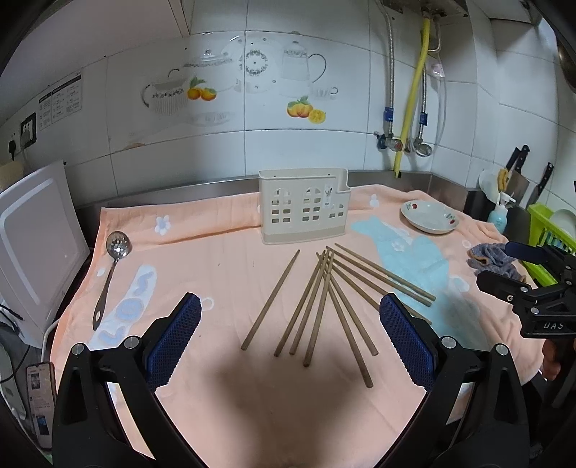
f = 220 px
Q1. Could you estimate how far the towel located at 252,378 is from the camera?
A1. Depth: 8.3 inches.

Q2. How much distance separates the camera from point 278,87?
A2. 16.7 inches.

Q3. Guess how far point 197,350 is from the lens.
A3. About 9.3 inches from the camera.

